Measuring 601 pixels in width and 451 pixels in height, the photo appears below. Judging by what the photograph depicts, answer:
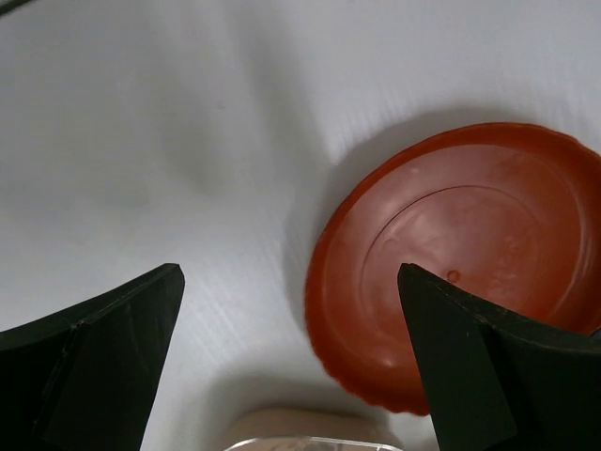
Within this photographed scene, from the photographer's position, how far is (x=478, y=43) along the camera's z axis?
160 mm

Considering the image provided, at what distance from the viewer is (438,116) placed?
0.170 m

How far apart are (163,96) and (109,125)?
2.8 centimetres

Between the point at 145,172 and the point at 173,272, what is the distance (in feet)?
0.189

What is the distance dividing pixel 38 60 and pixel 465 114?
18.6 centimetres

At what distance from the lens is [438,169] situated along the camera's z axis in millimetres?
180

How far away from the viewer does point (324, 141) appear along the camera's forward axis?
171mm

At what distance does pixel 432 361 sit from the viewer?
0.116 m

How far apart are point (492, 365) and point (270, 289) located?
5.26 inches

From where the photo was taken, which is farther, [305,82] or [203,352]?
[203,352]

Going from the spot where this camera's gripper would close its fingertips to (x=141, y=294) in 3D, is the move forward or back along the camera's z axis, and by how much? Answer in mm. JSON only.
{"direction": "back", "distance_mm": 36}

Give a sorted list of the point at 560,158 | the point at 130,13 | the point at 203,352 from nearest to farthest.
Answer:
the point at 130,13 → the point at 560,158 → the point at 203,352

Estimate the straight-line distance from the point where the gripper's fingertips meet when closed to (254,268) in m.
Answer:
0.049

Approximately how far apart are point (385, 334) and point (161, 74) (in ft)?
0.584

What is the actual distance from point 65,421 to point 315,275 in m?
0.130

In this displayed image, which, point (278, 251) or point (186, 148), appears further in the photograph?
point (278, 251)

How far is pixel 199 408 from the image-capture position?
0.229 meters

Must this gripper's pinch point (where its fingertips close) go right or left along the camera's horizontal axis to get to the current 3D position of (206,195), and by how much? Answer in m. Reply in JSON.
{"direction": "left", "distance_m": 0.041}

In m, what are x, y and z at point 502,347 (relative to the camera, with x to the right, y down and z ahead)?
(0.041, 0.024, 0.075)

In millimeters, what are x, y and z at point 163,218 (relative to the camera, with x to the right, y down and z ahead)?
(-68, -6, 179)

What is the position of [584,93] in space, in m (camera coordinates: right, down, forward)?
(0.133, -0.065, 0.172)

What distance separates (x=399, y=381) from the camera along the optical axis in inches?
8.91

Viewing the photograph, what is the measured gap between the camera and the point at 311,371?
0.224 meters

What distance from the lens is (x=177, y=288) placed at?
0.146 meters

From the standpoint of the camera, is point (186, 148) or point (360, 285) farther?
point (360, 285)

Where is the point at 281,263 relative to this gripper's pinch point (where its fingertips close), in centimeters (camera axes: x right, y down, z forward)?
(-0.6, 0.1, 4.4)

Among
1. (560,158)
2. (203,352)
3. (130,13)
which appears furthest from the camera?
(203,352)
